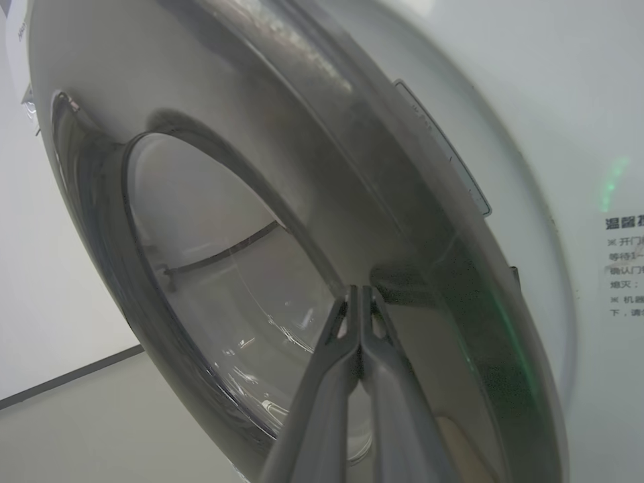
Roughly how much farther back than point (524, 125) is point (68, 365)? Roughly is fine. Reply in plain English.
The gap is 51 in.
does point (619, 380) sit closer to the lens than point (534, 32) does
no
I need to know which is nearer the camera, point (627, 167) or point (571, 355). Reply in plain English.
Looks like point (627, 167).
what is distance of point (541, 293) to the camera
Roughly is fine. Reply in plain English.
5 in.
